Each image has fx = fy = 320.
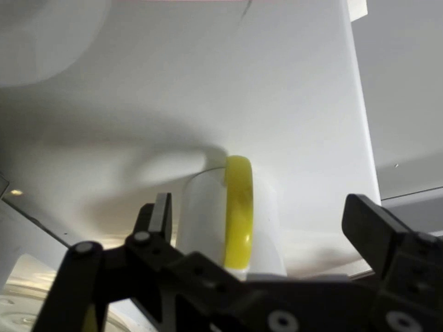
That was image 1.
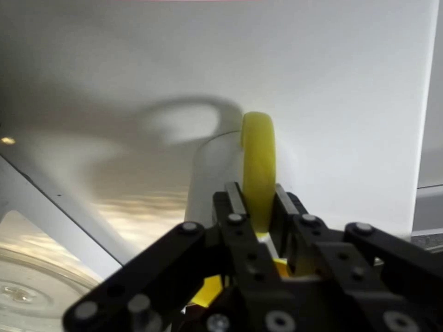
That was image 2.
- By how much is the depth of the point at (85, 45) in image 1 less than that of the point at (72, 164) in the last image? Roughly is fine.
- 8 centimetres
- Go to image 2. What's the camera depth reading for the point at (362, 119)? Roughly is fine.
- ~21 centimetres
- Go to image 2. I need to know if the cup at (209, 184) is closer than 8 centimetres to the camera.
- no
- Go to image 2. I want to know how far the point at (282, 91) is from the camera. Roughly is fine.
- ~20 centimetres
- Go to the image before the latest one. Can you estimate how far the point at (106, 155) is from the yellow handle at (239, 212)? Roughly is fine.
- ~12 centimetres
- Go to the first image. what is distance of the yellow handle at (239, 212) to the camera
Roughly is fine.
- ~18 centimetres
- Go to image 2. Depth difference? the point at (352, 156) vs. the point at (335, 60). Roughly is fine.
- ~5 centimetres
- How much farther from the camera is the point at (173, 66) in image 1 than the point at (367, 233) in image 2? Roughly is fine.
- 7 centimetres
